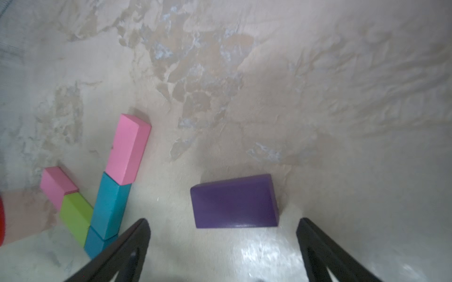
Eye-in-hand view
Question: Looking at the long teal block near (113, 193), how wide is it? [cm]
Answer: Something like 3.1 cm.

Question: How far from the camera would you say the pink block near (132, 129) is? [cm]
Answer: Its depth is about 15.0 cm.

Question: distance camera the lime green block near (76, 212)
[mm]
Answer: Around 187 mm.

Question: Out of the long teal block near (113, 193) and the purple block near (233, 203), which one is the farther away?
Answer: The long teal block.

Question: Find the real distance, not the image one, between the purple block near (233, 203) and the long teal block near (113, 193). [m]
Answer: ~0.128 m

